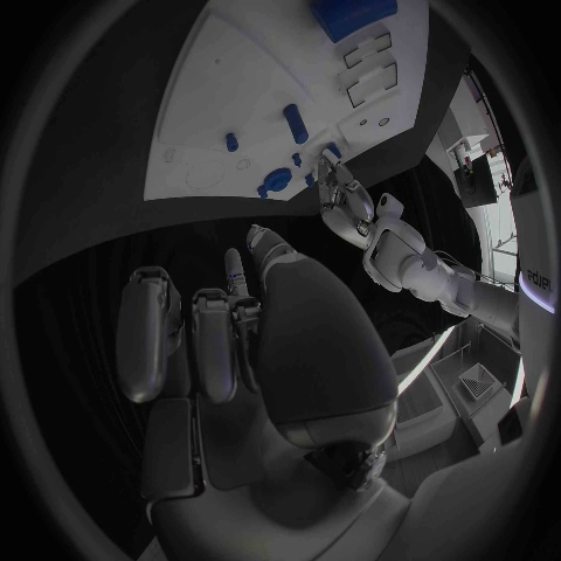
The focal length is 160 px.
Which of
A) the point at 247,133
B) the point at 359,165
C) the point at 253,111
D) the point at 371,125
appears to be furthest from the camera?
the point at 359,165

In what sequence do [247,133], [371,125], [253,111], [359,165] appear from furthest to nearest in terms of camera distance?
[359,165] → [371,125] → [247,133] → [253,111]

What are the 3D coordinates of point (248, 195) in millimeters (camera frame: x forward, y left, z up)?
(336, 64, 154)

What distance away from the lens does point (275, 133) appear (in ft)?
0.556

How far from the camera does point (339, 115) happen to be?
0.565ft

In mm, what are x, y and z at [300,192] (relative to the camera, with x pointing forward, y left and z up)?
(461, -77, 220)

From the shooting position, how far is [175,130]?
0.332ft

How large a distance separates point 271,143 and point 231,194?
139mm

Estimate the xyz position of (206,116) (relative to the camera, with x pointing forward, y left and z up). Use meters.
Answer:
(0.106, 0.064, 0.121)

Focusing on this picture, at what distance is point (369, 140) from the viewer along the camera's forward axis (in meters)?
0.248

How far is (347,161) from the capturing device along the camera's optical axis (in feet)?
1.103

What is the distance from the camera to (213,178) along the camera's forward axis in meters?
0.219

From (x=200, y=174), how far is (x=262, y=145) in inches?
3.77

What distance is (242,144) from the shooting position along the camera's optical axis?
0.542 feet

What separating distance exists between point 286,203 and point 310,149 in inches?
11.04

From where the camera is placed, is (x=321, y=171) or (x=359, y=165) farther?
(x=359, y=165)

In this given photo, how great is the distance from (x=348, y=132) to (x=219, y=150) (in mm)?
220

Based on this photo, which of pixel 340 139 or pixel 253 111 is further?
pixel 340 139

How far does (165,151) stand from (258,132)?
11.1 centimetres

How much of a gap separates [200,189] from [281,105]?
0.170m

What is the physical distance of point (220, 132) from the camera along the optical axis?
0.131 metres

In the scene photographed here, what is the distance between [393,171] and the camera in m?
0.491

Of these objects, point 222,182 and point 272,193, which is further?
point 272,193
